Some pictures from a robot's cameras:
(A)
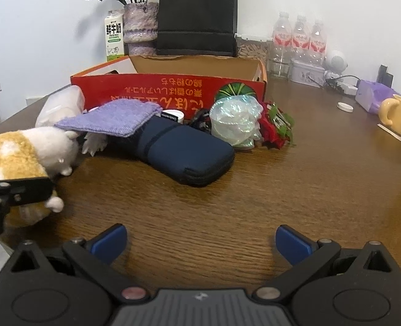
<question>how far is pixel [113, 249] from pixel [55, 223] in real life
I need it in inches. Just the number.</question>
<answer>4.1</answer>
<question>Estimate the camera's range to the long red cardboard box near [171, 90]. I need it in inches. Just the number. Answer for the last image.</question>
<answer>12.8</answer>
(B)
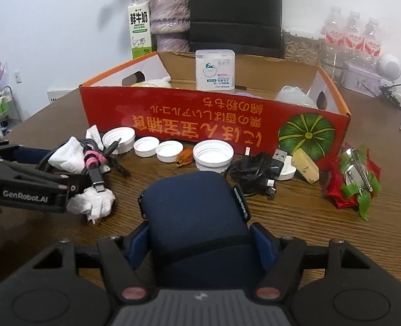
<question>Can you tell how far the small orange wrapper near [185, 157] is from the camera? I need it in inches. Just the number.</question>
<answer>9.5</answer>
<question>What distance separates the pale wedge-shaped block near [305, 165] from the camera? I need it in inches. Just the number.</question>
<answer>8.2</answer>
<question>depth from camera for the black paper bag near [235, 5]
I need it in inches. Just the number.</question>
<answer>20.0</answer>
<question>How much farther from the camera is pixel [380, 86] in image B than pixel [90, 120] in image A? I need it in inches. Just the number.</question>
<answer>8.6</answer>
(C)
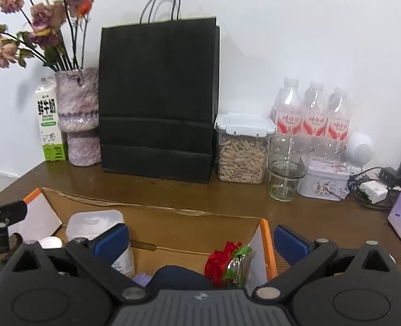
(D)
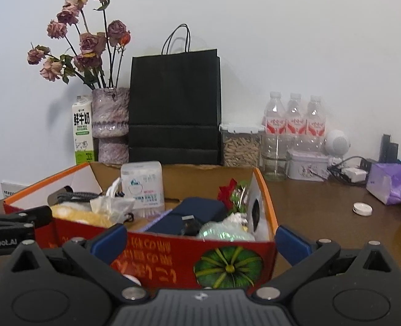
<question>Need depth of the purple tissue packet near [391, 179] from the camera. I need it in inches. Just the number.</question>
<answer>14.4</answer>
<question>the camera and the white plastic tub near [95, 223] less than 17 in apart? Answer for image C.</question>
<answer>yes</answer>
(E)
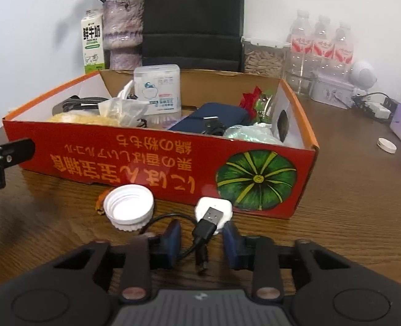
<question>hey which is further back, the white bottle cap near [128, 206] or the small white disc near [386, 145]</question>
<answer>small white disc</answer>
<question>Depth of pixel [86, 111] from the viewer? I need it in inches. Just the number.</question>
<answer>10.5</answer>
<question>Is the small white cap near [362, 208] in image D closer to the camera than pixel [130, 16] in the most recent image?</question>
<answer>yes</answer>
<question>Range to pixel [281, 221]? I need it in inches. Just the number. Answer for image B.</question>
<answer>7.2</answer>
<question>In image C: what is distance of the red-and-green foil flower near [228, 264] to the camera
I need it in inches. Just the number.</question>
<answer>8.8</answer>
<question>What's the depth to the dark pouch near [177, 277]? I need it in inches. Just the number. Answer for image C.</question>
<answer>8.5</answer>
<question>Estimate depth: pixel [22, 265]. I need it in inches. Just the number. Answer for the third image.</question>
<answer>2.4</answer>
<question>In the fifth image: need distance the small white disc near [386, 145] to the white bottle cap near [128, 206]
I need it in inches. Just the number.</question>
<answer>16.4</answer>
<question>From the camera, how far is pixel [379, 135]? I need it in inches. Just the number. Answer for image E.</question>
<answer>14.3</answer>
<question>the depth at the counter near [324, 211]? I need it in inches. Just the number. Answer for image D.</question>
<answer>14.7</answer>
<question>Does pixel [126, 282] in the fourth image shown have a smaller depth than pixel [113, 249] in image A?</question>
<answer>yes</answer>
